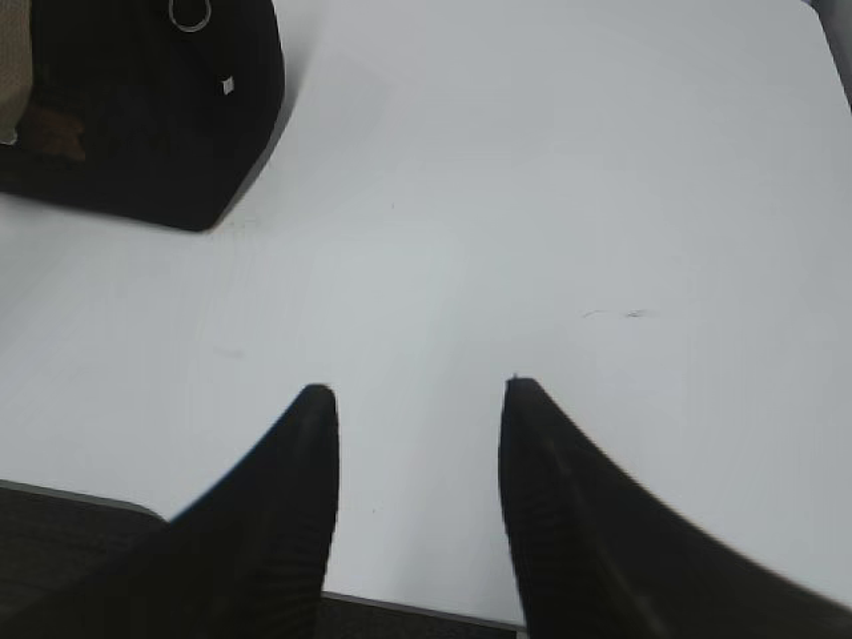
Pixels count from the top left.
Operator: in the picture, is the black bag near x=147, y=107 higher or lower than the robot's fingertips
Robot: higher
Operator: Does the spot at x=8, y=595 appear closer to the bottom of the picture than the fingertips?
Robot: yes
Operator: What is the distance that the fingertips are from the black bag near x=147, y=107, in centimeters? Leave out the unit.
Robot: 33.6
